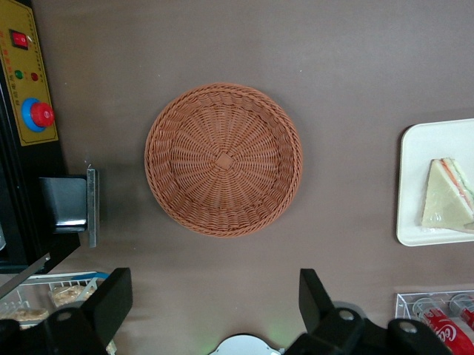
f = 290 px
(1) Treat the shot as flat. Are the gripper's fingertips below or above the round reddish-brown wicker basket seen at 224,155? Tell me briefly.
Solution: In the shot, the gripper's fingertips are below the round reddish-brown wicker basket seen at 224,155.
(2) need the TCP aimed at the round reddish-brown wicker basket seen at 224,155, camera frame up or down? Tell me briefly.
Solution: Up, in the image.
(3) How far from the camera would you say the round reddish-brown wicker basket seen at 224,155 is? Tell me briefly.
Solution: Maybe 566mm.
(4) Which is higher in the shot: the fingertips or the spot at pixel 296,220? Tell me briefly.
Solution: The spot at pixel 296,220 is higher in the shot.
